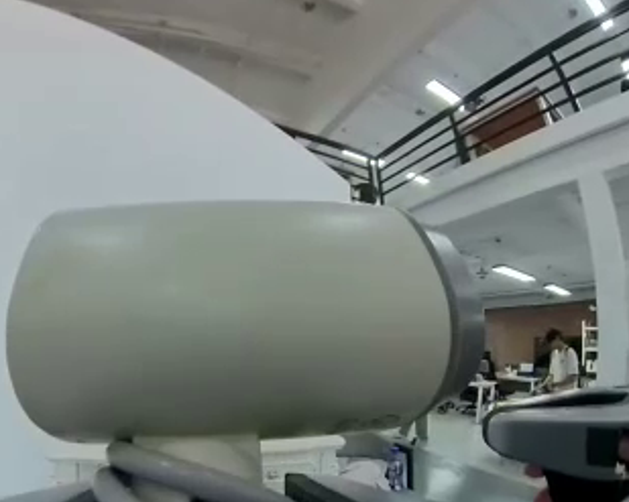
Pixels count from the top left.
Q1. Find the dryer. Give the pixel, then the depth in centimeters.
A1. (x=231, y=318), 7.3 cm

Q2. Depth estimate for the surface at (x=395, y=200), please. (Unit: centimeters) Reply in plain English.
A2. The estimated depth of the surface at (x=395, y=200) from the camera is 412.1 cm.

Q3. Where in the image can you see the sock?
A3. The camera can't see the sock from here.

